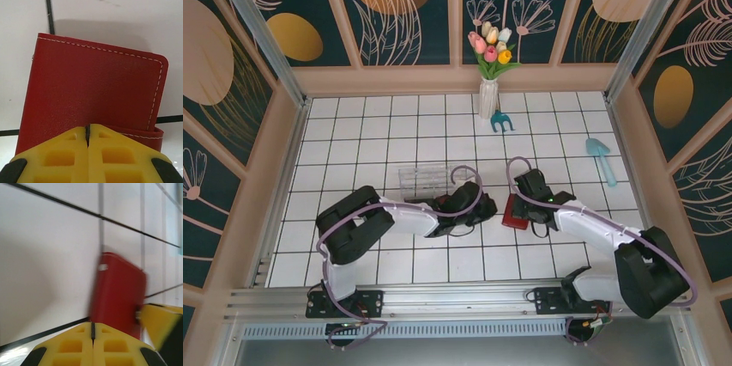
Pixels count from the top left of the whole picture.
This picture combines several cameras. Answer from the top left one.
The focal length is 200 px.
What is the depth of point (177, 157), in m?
0.12
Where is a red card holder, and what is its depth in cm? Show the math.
Pixel: (91, 87)
Edge pixels: (26, 92), (157, 113)
Size in the image = sqrt((157 - 26)**2 + (113 - 92)**2) = 133 px
Real size ~ 7.4 cm
Distance = focal length * real size / size in the image = 200 * 7.4 / 133 = 11.1 cm
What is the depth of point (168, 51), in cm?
12.2
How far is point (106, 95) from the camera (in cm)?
10.5
